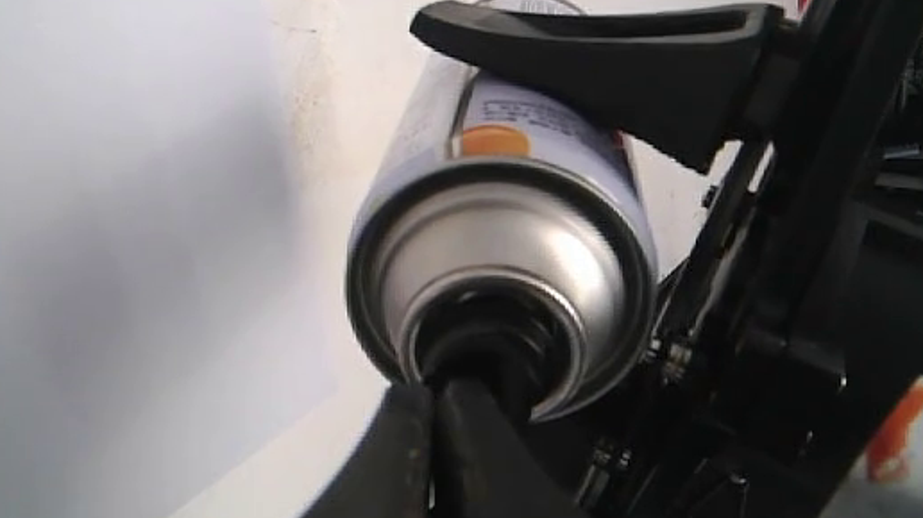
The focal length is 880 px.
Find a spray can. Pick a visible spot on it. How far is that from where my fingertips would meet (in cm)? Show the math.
Where the fingertips would meet: at (443, 482), depth ≈ 12.0 cm
Spray can: at (503, 256), depth ≈ 15.6 cm
Forward = object depth - fingertip depth = 15.6 - 12.0 = 3.6 cm
Right of the fingertips ≈ 1.1 cm
Down from the fingertips ≈ -3.0 cm
Distance = √(forward² + right² + down²) = √(3.6² + 1.1² + (-3.0)²) = 4.8 cm
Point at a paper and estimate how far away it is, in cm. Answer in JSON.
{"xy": [90, 333], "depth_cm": 25.1}
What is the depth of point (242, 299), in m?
0.294
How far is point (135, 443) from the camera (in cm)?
26.9
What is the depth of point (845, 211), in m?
0.186
